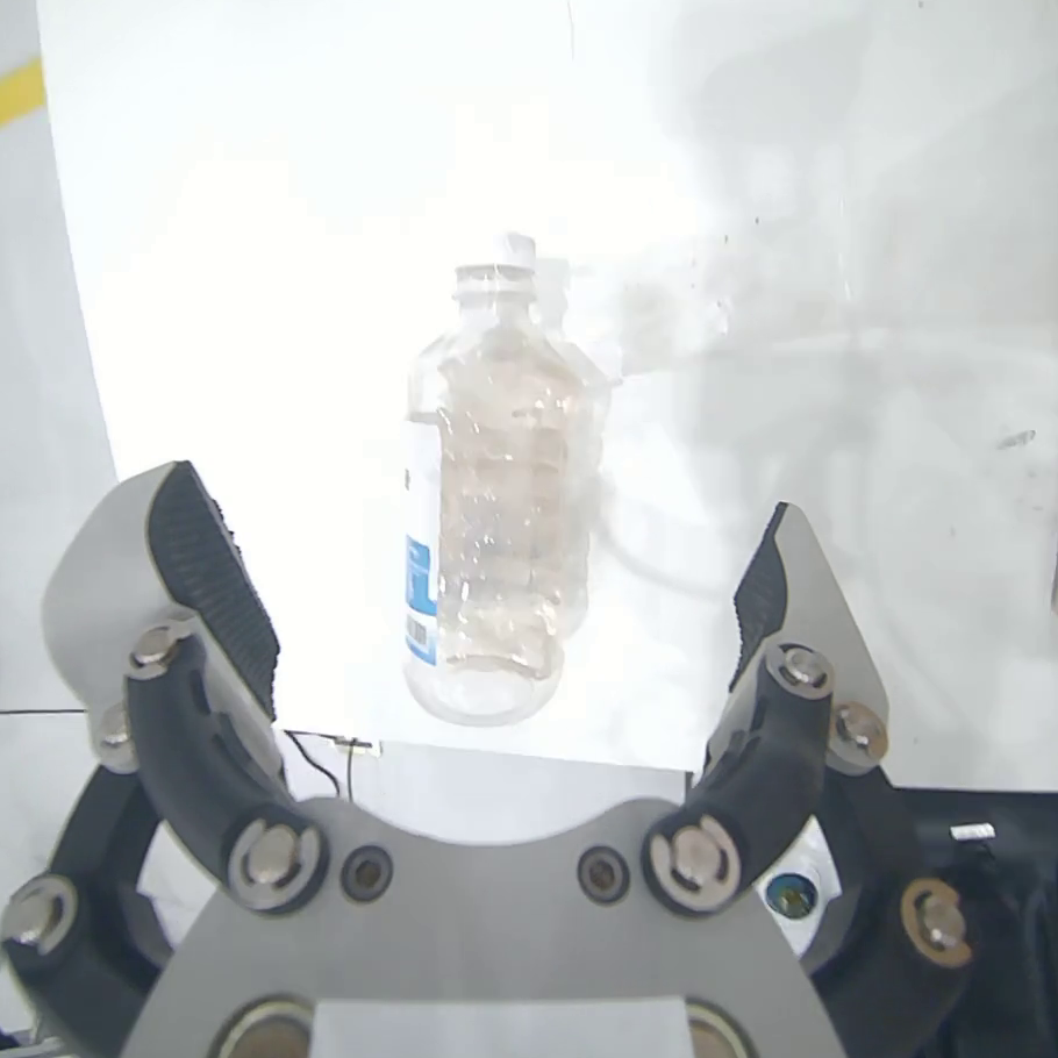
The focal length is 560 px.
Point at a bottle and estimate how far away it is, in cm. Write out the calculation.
Location: (504, 419)
Edge pixels: (491, 723), (511, 235)
Span in pixels = √((511 - 491)² + (723 - 235)²) = 488 px
Actual span ≈ 19.5 cm
Distance = focal length · actual span / span in pixels = 560 · 19.5 / 488 = 22.4 cm
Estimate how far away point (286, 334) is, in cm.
26.8
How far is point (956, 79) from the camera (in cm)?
17.6
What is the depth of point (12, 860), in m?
1.524
